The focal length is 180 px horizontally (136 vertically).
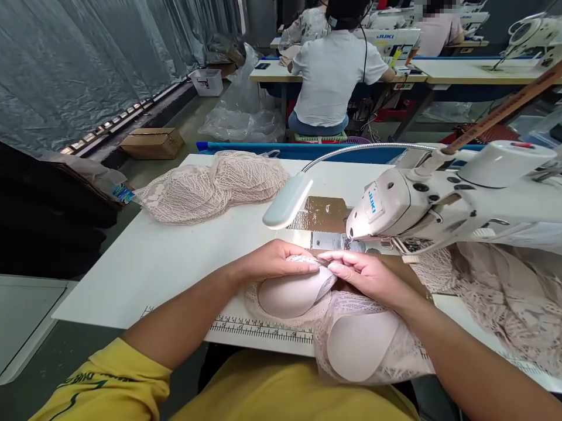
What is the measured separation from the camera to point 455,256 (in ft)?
1.100

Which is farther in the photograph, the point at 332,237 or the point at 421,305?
the point at 332,237

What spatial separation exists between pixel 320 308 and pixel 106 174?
159.6cm

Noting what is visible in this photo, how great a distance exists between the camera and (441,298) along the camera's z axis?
295mm

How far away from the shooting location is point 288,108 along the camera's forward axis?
1.407 metres

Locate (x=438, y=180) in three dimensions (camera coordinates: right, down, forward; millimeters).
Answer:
(148, -38, 175)

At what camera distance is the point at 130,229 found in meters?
0.368

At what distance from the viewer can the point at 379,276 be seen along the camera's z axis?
0.237 metres

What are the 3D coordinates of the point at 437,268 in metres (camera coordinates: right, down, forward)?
(0.272, 0.135, 0.324)

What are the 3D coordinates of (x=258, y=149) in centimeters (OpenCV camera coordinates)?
(-7.1, -25.8, 58.1)

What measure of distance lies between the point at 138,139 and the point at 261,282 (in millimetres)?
2156

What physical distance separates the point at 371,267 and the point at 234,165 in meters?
0.338

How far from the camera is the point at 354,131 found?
1876mm

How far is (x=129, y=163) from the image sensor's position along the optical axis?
5.532 ft

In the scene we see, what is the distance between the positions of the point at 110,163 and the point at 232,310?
216.7cm

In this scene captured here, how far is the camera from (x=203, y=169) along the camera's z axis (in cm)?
37.5

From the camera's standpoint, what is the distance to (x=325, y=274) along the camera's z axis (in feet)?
0.888

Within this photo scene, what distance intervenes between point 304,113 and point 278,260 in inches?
41.96

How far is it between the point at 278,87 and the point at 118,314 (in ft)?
5.790
